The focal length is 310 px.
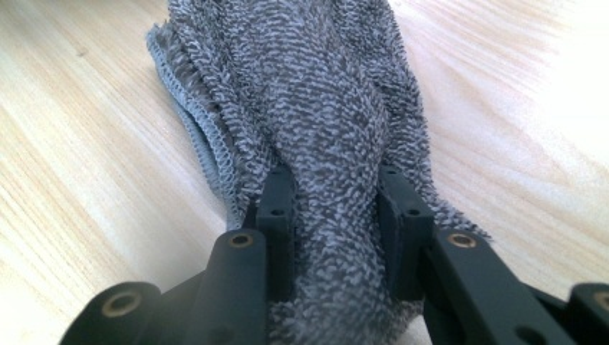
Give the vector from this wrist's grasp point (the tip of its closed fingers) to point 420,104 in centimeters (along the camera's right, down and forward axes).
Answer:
(3.5, -3.2, 0.6)

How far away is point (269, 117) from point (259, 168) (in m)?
0.017

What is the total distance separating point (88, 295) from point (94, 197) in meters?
0.037

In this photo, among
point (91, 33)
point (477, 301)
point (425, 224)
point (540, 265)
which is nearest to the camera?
point (477, 301)

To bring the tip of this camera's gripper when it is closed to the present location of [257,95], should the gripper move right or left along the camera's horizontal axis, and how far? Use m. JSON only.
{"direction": "left", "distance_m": 0.024}

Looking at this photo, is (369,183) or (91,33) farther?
(91,33)

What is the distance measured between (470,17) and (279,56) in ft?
0.371

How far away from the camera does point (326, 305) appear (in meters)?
0.076

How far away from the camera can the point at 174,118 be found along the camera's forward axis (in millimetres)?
137

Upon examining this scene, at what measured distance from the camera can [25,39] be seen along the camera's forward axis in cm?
16.1

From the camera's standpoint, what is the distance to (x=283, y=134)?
0.095 m

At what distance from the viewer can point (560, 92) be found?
0.136 metres

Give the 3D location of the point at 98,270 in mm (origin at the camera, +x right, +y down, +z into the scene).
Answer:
(-74, 36, 112)

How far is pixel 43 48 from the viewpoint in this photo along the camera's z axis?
0.158 metres

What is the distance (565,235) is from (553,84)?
0.070 m

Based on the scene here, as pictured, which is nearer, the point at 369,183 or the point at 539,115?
the point at 369,183

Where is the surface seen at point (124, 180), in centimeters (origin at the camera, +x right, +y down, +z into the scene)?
(-7.3, 0.3, 12.5)

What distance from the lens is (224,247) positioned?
6.5cm

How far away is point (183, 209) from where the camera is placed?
0.394ft

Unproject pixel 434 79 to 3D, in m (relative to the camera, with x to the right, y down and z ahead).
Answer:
(0.059, -0.042, 0.141)

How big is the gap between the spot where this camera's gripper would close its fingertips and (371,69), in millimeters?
54

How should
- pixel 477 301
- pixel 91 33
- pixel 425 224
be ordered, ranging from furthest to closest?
pixel 91 33 → pixel 425 224 → pixel 477 301

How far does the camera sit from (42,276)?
0.111m

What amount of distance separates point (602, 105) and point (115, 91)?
216 mm

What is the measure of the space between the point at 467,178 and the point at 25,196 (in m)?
0.175

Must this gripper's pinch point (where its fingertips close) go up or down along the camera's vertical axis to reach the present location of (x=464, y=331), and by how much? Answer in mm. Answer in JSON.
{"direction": "down", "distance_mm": 20}

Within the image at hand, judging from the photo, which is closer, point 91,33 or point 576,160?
point 576,160
